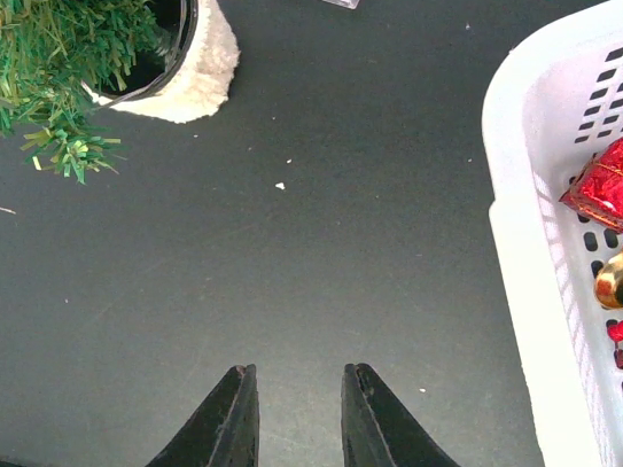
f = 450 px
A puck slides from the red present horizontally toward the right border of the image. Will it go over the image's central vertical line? no
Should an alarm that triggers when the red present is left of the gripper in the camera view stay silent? yes
